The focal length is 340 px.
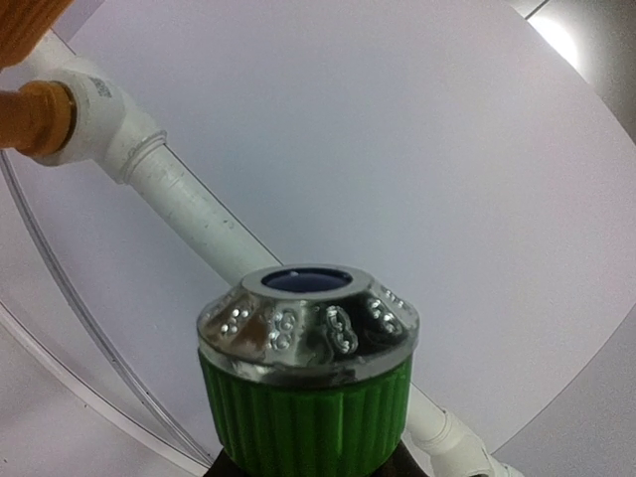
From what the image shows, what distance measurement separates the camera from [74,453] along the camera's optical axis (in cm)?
30.0

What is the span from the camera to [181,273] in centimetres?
51.0

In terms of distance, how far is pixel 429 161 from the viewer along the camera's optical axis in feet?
1.508

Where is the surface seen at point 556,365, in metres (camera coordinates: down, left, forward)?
(0.204, -0.399, 0.431)

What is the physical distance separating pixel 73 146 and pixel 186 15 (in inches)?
22.36

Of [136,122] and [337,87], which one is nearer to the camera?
[136,122]

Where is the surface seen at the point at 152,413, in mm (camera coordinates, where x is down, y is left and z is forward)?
(290, 263, 478)

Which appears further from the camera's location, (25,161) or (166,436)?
(25,161)

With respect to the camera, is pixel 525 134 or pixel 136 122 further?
pixel 525 134

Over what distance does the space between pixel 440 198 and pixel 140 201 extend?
47.0cm

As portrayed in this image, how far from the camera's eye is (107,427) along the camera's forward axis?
1.238ft

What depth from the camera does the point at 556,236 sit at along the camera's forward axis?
0.432 m

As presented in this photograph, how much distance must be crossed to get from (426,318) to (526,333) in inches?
6.61

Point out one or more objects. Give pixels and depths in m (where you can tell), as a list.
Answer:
- white pipe [189, 214]: 0.142 m
- green faucet [308, 397]

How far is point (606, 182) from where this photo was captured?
1.363 ft

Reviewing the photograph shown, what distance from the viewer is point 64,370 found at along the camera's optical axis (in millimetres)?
384

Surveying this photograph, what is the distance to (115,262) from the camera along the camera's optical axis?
526 mm

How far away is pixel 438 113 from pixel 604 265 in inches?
14.72
